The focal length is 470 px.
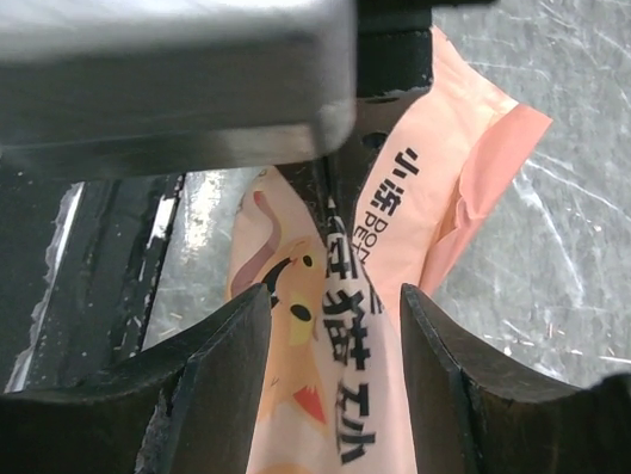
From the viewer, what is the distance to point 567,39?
15.31 inches

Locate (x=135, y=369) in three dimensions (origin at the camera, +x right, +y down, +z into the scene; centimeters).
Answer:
(-3.1, 2.3, 8.4)

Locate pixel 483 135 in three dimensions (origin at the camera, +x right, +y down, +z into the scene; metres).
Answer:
(0.080, -0.048, 0.217)

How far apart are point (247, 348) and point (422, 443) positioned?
0.155ft

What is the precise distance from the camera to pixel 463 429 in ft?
0.208

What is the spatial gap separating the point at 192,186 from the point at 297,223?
0.134m

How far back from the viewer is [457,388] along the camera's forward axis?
0.232 feet

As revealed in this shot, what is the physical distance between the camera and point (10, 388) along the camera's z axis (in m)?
0.304

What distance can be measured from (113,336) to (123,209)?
8.5 centimetres

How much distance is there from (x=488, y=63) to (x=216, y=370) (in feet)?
1.212

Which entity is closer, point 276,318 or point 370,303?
point 370,303

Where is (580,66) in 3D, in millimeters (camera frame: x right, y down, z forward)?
(227, -147, 385)

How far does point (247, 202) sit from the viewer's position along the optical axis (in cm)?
26.1

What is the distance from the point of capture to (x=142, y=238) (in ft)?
1.083

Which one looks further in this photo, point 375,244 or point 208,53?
point 375,244

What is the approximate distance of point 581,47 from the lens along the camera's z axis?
0.389 meters

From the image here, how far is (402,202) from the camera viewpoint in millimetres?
221

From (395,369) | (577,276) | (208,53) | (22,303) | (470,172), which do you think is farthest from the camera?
(577,276)

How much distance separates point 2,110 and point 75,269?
0.999 ft

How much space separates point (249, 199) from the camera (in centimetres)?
25.7

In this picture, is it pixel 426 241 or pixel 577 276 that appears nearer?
pixel 426 241

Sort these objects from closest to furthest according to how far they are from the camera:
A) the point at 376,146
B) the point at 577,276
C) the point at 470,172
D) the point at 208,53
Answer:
the point at 208,53 → the point at 376,146 → the point at 470,172 → the point at 577,276

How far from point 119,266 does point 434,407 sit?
0.285m
